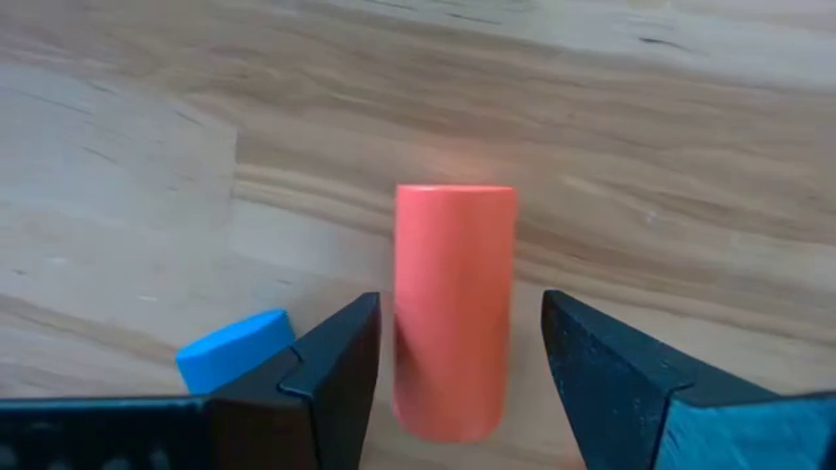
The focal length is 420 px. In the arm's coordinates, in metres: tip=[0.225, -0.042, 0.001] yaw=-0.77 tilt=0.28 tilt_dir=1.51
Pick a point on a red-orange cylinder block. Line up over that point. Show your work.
Red-orange cylinder block: pixel (455, 282)
Spot straight below the gripper: (466, 308)
Gap right in the image ≈ -0.001 m
Gap up in the image ≈ 0.010 m
Image right, in the arm's axes = (cos(yaw), sin(yaw)) = (cos(-0.77), sin(-0.77)) = (0.718, -0.696)
Image up, in the arm's axes = (-sin(yaw), cos(yaw)) = (0.696, 0.718)
Move = gap right × image right + gap up × image up = -0.001 × (0.718, -0.696) + 0.010 × (0.696, 0.718) = (0.006, 0.008) m
Target = tip + move = (0.225, -0.042) + (0.006, 0.008) = (0.231, -0.034) m
Length of the move = √(0.006² + 0.008²) = 0.010 m
Lined up already (within 0.02 m)? 0.010 < 0.02, so yes
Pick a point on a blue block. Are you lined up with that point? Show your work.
Blue block: pixel (235, 351)
Spot straight below the gripper: (466, 308)
Gap right in the image ≈ -0.062 m
Gap up in the image ≈ -0.013 m
Image right, in the arm's axes = (cos(yaw), sin(yaw)) = (cos(-0.77), sin(-0.77)) = (0.718, -0.696)
Image up, in the arm's axes = (-sin(yaw), cos(yaw)) = (0.696, 0.718)
Move = gap right × image right + gap up × image up = -0.062 × (0.718, -0.696) + (-0.013) × (0.696, 0.718) = (-0.054, 0.034) m
Target = tip + move = (0.225, -0.042) + (-0.054, 0.034) = (0.171, -0.008) m
Length of the move = √((-0.054)² + 0.034²) = 0.064 m
Lined up (within 0.02 m)? 0.064 ≥ 0.02, so no
